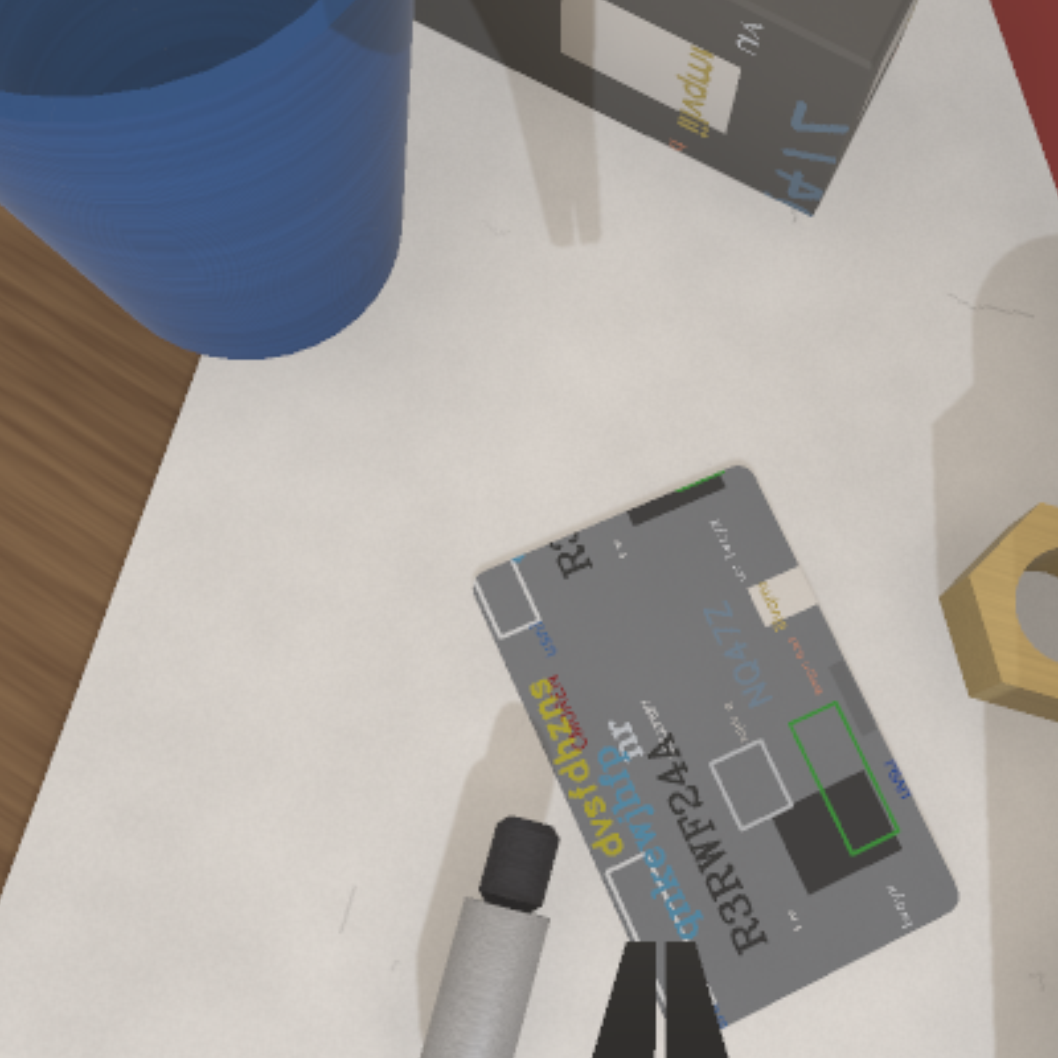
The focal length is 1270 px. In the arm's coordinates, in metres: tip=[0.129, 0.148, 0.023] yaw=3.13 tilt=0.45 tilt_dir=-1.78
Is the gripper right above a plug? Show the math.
Plug: pixel (488, 977)
Spot straight below the gripper: (625, 938)
Error right in the picture ≈ -0.022 m
Error up in the picture ≈ -0.005 m
Picture right, in the arm's axes = (cos(yaw), sin(yaw)) = (cos(3.13), sin(3.13)) = (-1.000, 0.012)
Picture up, in the arm's axes = (-sin(yaw), cos(yaw)) = (-0.012, -1.000)
Move = error right × picture right + error up × picture up = -0.022 × (-1.000, 0.012) + (-0.005) × (-0.012, -1.000) = (0.022, 0.005) m
Goal = tip + move = (0.129, 0.148) + (0.022, 0.005) = (0.151, 0.153) m
Distance to move = √(0.022² + 0.005²) = 0.023 m
Lined up (within 0.02 m)? 0.023 ≥ 0.02, so no
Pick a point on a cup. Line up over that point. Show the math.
Cup: pixel (178, 173)
Spot straight below the gripper: (625, 938)
Error right in the picture ≈ -0.058 m
Error up in the picture ≈ 0.090 m
Picture right, in the arm's axes = (cos(yaw), sin(yaw)) = (cos(3.13), sin(3.13)) = (-1.000, 0.012)
Picture up, in the arm's axes = (-sin(yaw), cos(yaw)) = (-0.012, -1.000)
Move = error right × picture right + error up × picture up = -0.058 × (-1.000, 0.012) + 0.090 × (-0.012, -1.000) = (0.057, -0.091) m
Goal = tip + move = (0.129, 0.148) + (0.057, -0.091) = (0.186, 0.057) m
Distance to move = √(0.057² + (-0.091)²) = 0.107 m
Lined up before the move (within 0.02 m)? 0.107 ≥ 0.02, so no
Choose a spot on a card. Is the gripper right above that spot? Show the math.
Card: pixel (715, 744)
Spot straight below the gripper: (625, 938)
Error right in the picture ≈ 0.015 m
Error up in the picture ≈ 0.032 m
Picture right, in the arm's axes = (cos(yaw), sin(yaw)) = (cos(3.13), sin(3.13)) = (-1.000, 0.012)
Picture up, in the arm's axes = (-sin(yaw), cos(yaw)) = (-0.012, -1.000)
Move = error right × picture right + error up × picture up = 0.015 × (-1.000, 0.012) + 0.032 × (-0.012, -1.000) = (-0.015, -0.032) m
Goal = tip + move = (0.129, 0.148) + (-0.015, -0.032) = (0.114, 0.116) m
Distance to move = √((-0.015)² + (-0.032)²) = 0.035 m
Lined up (within 0.02 m)? 0.035 ≥ 0.02, so no
